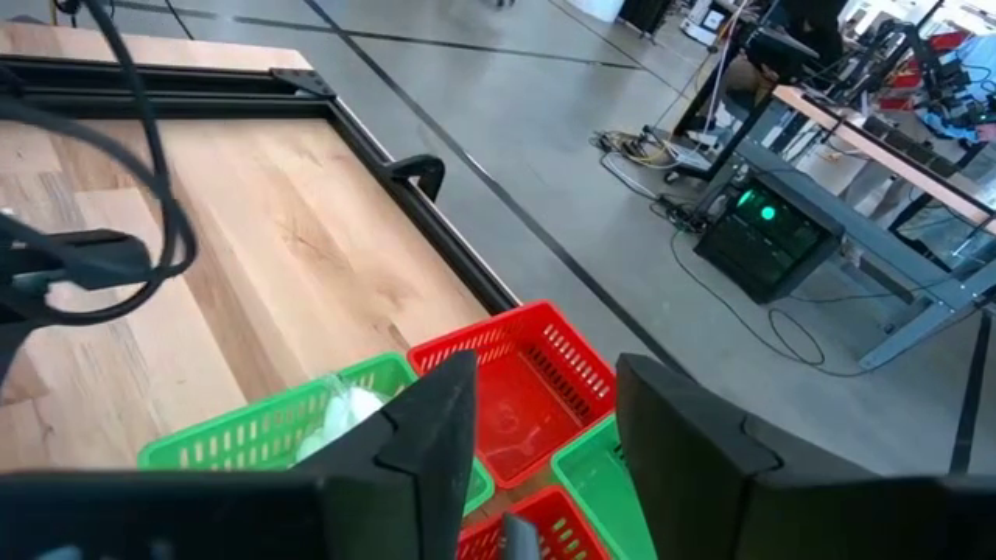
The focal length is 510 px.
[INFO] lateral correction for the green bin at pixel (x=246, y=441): left
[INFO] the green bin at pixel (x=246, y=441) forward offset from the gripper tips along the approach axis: 14.0 centimetres
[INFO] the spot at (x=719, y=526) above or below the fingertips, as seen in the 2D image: below
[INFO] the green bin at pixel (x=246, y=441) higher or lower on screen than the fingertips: lower
